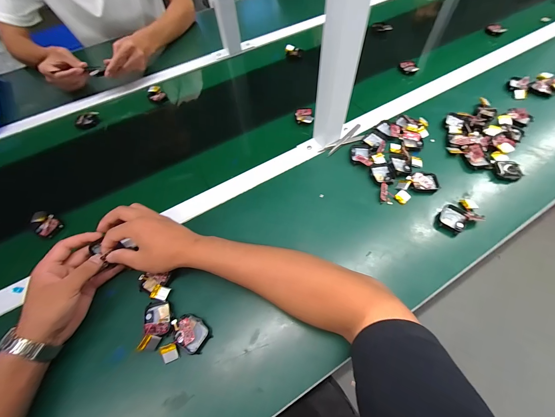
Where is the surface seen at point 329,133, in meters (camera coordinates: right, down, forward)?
(0.098, -0.140, 0.454)

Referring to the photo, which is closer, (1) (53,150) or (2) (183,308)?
(2) (183,308)

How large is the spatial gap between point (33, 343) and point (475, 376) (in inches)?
50.74

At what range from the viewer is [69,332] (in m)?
0.316

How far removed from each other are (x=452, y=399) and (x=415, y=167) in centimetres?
37.0

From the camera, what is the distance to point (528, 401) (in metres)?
0.810

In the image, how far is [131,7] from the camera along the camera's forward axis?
736 mm

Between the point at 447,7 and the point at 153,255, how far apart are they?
1.365 m

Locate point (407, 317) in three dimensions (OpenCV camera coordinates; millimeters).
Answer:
(130, 110, 244)

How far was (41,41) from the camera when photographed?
0.714 m

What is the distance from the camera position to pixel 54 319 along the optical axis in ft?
0.959

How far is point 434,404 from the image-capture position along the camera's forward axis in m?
0.171

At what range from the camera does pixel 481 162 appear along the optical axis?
43.5 centimetres

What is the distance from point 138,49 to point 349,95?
0.528 metres

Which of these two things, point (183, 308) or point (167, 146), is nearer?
point (183, 308)

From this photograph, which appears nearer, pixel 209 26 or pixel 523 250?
pixel 209 26

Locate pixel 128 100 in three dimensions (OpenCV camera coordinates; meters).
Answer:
(-0.421, -0.304, 0.687)

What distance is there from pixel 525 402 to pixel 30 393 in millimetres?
1312

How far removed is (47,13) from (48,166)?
0.502 meters

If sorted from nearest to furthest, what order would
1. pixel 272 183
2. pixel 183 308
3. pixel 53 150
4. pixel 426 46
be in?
pixel 183 308 → pixel 272 183 → pixel 53 150 → pixel 426 46

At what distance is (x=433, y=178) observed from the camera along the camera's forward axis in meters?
0.427

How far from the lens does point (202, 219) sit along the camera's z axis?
0.418 m

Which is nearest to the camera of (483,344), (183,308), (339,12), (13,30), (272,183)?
(339,12)
